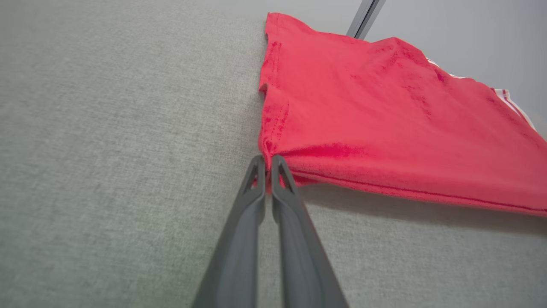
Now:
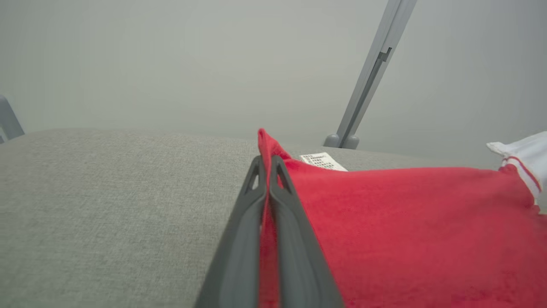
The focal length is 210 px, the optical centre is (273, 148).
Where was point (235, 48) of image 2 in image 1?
out of view
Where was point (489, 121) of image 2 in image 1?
[487, 58]
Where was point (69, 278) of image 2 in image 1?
[131, 19]
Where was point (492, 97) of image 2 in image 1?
[494, 32]
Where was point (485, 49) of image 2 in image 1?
out of view
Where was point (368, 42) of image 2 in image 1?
out of view
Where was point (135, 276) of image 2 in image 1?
[171, 26]
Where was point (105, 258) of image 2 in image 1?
[152, 18]
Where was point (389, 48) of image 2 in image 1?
out of view
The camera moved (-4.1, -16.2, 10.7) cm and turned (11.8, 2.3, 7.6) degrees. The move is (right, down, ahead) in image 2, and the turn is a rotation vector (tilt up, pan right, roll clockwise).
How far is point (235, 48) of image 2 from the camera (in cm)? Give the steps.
Match in image 1: out of view, so can't triangulate
Estimated depth ≈ 49.7 cm
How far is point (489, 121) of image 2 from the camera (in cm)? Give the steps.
Match in image 1: (487, 58)
Lens distortion: too large to triangulate
Estimated depth ≈ 65.1 cm
